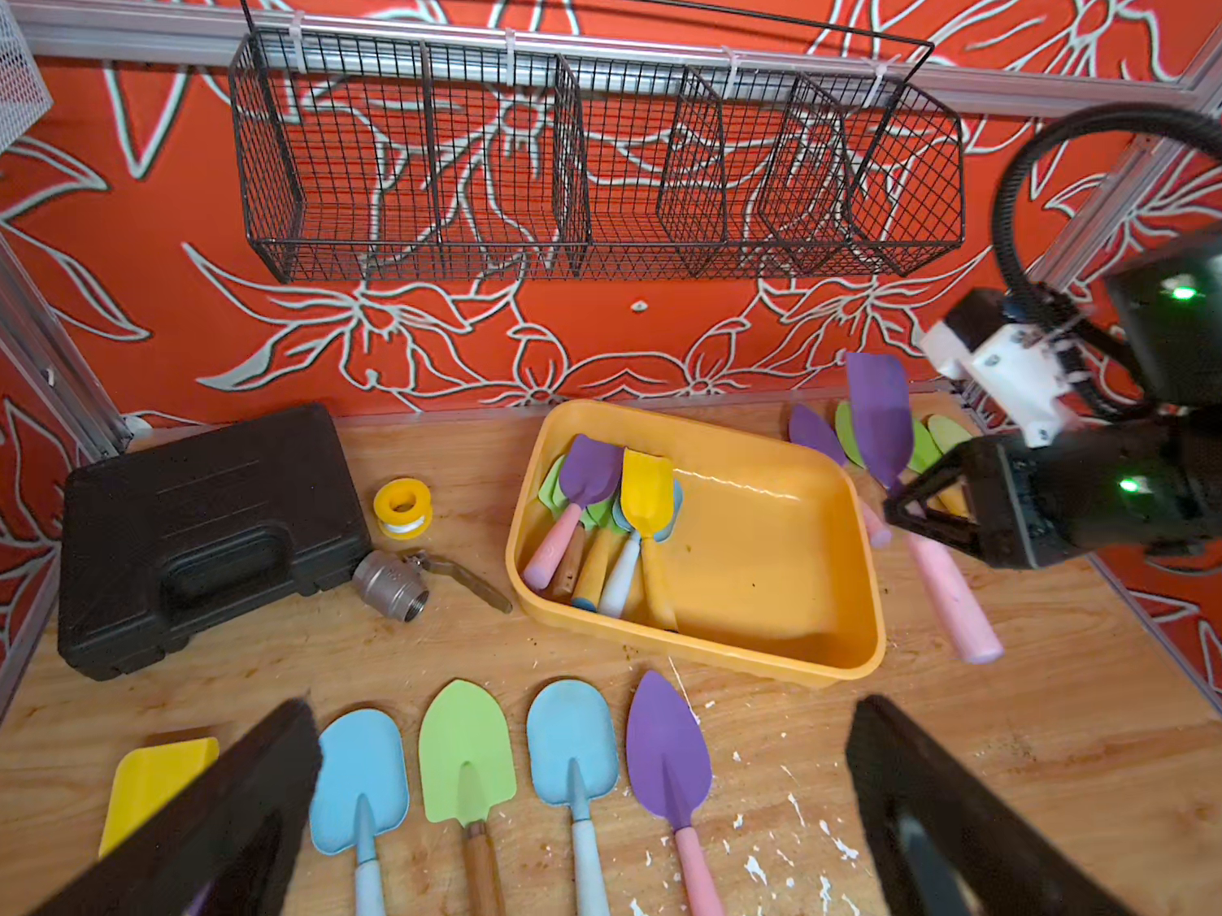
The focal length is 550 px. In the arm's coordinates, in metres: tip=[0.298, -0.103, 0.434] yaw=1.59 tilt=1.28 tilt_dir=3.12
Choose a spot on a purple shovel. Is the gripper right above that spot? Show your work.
Purple shovel: at (665, 753)
Spot straight below the gripper: below the image
Offset right in the image ≈ 0.121 m
Offset up in the image ≈ 0.114 m
Image right, in the arm's axes = (cos(yaw), sin(yaw)) = (cos(1.59), sin(1.59)) = (-0.019, 1.000)
Image up, in the arm's axes = (-sin(yaw), cos(yaw)) = (-1.000, -0.019)
Move = offset right · image right + offset up · image up = 0.121 · (-0.019, 1.000) + 0.114 · (-1.000, -0.019) = (-0.116, 0.119) m
Target = tip + move = (0.298, -0.103) + (-0.116, 0.119) = (0.182, 0.016) m
Distance to move = √((-0.116)² + 0.119²) = 0.166 m
Lined up (within 0.02 m)? 0.166 ≥ 0.02, so no
